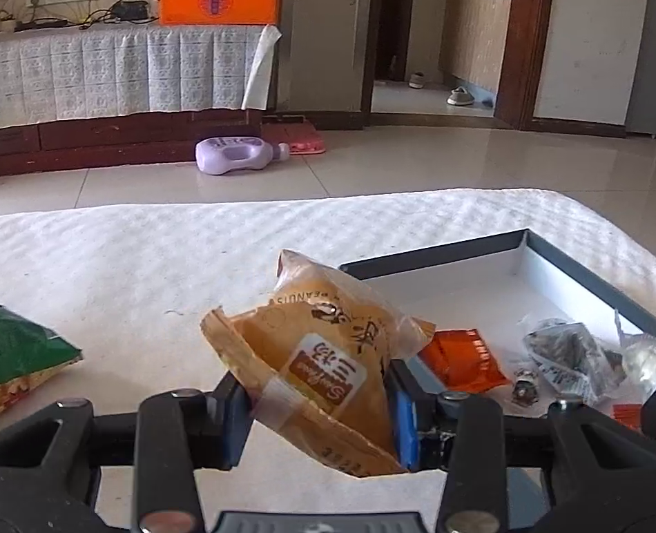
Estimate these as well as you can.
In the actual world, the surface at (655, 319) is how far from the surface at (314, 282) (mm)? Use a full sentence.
The surface at (655, 319) and the surface at (314, 282) are 264 millimetres apart.
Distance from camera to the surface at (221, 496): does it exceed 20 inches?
Nope
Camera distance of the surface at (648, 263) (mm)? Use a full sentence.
Seen from the camera, the surface at (648, 263) lies at a depth of 436 millimetres.
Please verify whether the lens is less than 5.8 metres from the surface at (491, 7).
Yep
